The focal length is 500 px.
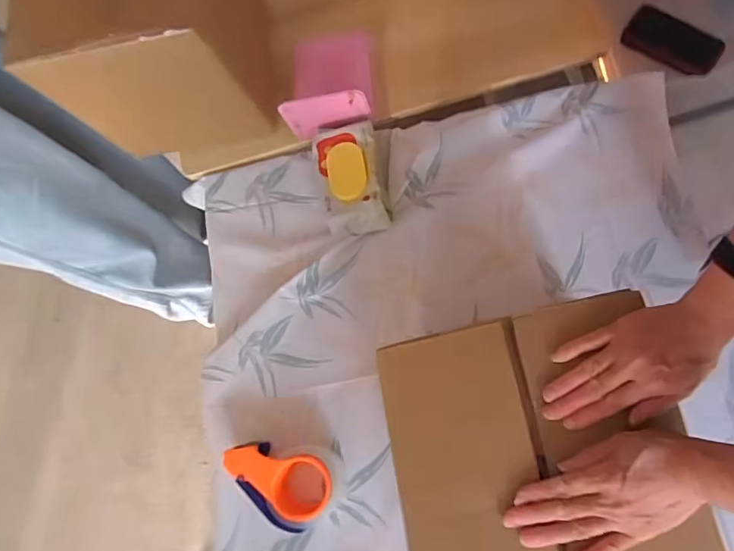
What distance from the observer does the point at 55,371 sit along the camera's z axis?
1.378 meters

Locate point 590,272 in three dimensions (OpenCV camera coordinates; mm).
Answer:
(337, -5, 715)

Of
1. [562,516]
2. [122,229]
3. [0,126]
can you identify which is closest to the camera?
[562,516]

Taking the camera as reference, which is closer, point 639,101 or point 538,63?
point 639,101

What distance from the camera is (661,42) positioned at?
795 mm

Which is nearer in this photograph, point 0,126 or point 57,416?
point 0,126

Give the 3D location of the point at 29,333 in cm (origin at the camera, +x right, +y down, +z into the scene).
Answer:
(-83.8, 14.5, 140.0)

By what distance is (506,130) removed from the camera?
2.599ft

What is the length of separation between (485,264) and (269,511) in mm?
454

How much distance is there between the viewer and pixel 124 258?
0.984 metres

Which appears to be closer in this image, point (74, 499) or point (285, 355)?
point (285, 355)

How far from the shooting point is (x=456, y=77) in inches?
35.07

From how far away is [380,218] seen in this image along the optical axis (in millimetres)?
767

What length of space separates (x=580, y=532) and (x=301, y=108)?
2.210ft

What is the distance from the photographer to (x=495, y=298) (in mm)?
741

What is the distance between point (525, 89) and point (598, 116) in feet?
0.448

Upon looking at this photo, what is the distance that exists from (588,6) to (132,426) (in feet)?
4.493

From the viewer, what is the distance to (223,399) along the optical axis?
0.771 meters

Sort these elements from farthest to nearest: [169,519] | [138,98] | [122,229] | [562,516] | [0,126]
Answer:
[169,519] → [122,229] → [138,98] → [0,126] → [562,516]

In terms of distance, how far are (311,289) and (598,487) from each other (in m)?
0.514

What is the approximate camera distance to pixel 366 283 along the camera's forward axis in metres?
0.787

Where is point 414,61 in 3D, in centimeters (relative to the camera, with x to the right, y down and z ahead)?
(8.9, -38.2, 88.9)

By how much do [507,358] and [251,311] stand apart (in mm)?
476
